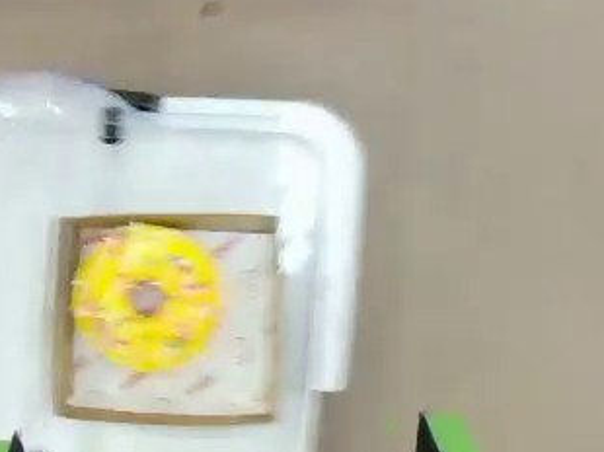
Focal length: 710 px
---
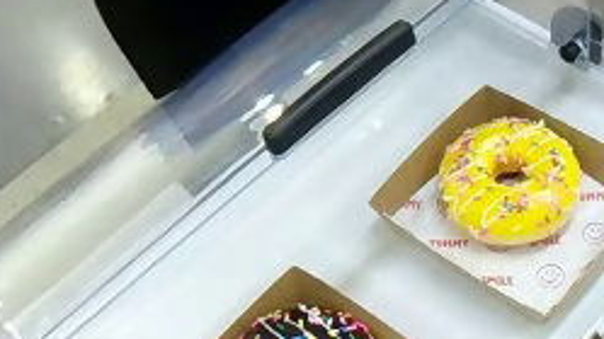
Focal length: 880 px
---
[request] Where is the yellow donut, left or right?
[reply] right
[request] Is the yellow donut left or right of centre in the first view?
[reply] left
